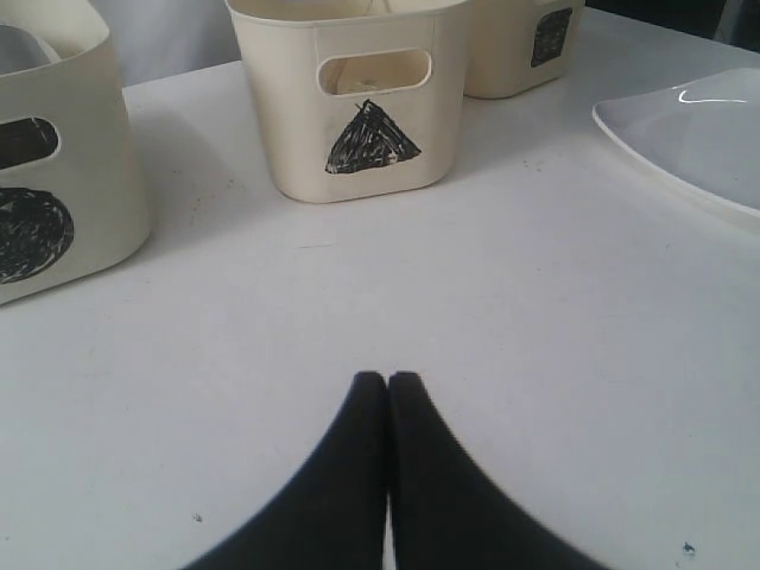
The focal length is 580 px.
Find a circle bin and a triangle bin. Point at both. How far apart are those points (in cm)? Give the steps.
Circle bin: at (70, 131), depth: about 33.8 cm
Triangle bin: at (355, 153), depth: about 44.1 cm
Difference in the image plane: about 15.9 cm
Depth difference = 44.1 - 33.8 = 10.3 cm
Total distance = sqrt(difference in the image plane^2 + depth difference^2) = sqrt(15.9^2 + 10.3^2) = 18.9 cm
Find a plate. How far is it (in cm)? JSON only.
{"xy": [702, 135], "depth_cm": 53.6}
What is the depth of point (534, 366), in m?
0.32
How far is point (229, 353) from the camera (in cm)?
33.8
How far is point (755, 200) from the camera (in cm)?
45.4
